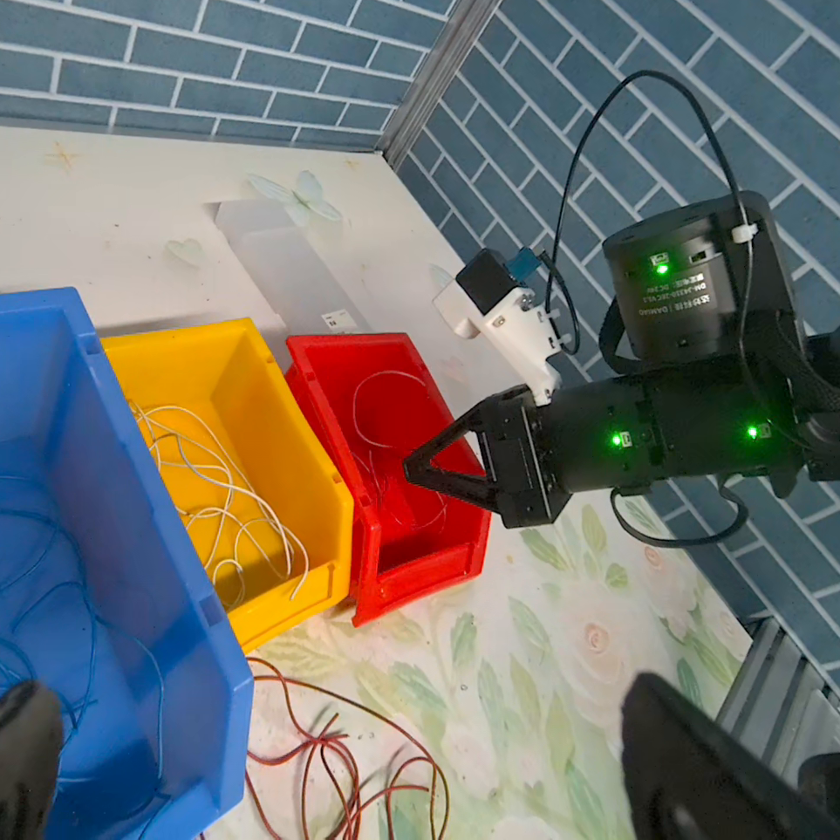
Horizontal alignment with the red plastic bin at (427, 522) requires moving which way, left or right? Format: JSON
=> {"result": "right"}
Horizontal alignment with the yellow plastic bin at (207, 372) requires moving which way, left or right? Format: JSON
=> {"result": "left"}
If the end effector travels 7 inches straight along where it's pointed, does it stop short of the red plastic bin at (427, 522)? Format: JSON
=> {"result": true}
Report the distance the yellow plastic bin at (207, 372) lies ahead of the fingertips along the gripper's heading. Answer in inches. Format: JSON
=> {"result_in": 12}
